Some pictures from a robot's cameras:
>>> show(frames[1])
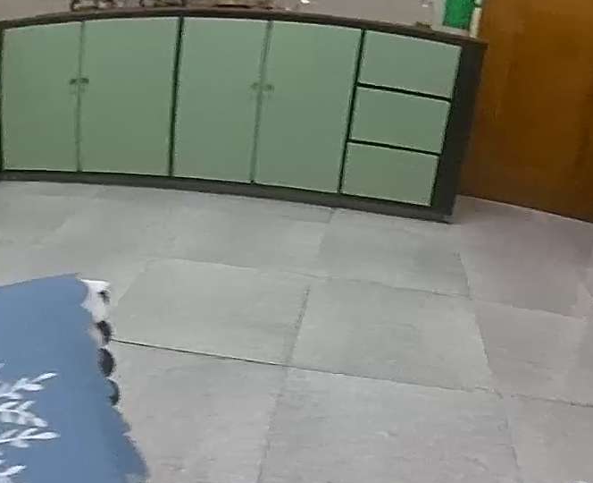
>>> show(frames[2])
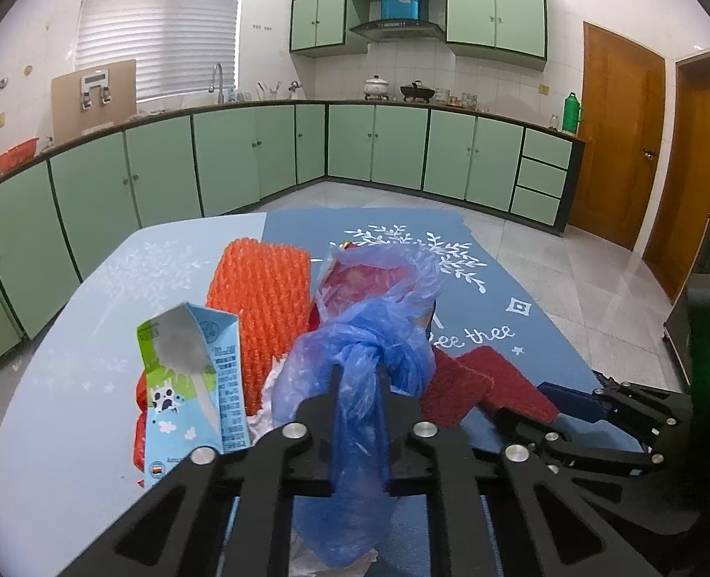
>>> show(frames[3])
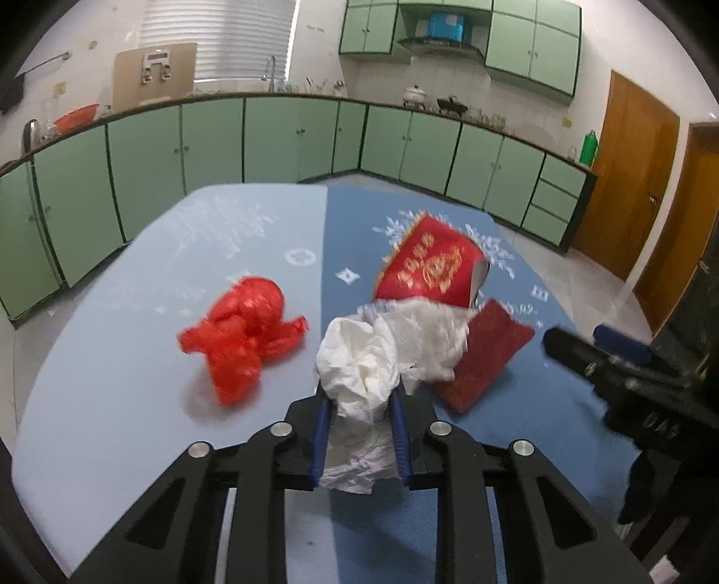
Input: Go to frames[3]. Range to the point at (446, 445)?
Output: ~0.07 meters.
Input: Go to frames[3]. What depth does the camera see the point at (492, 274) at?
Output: ~0.31 meters.
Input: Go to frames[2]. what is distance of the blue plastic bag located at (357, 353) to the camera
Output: ~0.11 meters.
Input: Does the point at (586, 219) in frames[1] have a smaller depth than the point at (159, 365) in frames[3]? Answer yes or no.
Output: No.
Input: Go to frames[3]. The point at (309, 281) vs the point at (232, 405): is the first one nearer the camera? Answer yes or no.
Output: No.
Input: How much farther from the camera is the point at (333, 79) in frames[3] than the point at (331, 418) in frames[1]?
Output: 1.06 meters.
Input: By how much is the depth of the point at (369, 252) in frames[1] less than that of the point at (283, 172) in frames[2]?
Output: 0.30 meters.
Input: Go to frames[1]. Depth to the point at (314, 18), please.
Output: ~1.98 meters.
